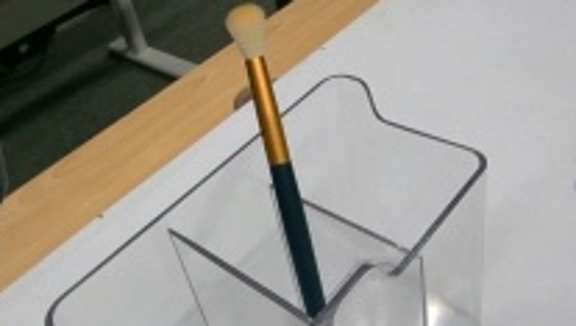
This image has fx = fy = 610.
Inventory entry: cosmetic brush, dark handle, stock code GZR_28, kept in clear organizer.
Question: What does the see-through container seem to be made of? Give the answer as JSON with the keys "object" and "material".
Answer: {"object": "see-through container", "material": "clear plastic"}

Question: So how far away from us is the point at (x=463, y=299) in this picture, in inches? Just the number.
Answer: 9

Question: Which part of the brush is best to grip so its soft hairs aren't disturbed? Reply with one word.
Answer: Handle

Question: What's nearer the camera in this picture, the brush seen at (x=279, y=165) or the point at (x=546, y=280)?
Answer: brush seen at (x=279, y=165)

Question: Need depth of the point at (x=457, y=149) from the camera. In inches, please. Just the number.
Answer: 8

Question: How far away does the organizer seen at (x=416, y=190) sit from the point where this was shot, in inches? Just the number.
Answer: 9

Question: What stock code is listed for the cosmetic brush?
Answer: The stock code listed for the cosmetic brush is GZR_28.

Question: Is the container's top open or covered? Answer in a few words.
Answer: Open, with no lid

